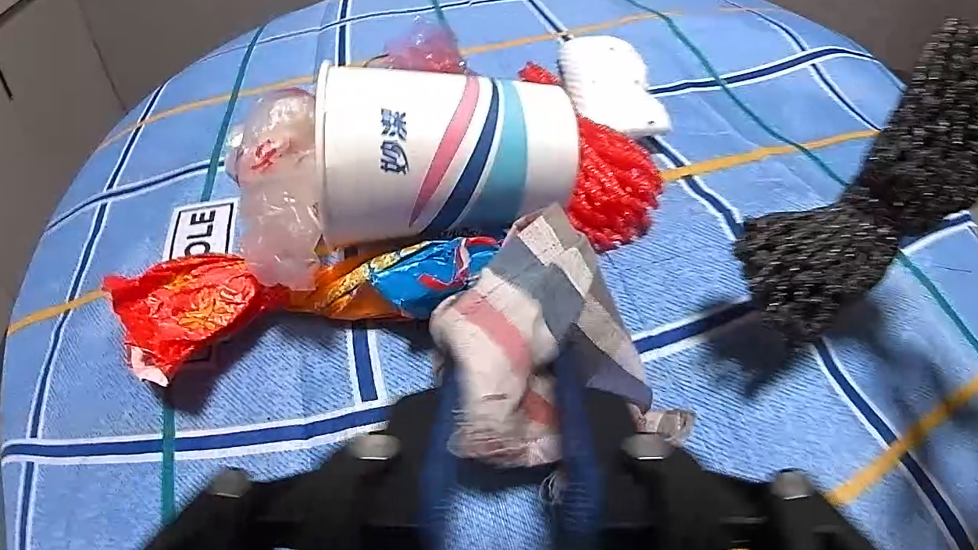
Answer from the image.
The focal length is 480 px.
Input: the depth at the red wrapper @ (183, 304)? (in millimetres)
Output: ~138 millimetres
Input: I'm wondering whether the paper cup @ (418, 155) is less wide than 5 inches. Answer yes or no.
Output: yes
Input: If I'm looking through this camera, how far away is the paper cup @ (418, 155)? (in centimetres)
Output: ~14 centimetres
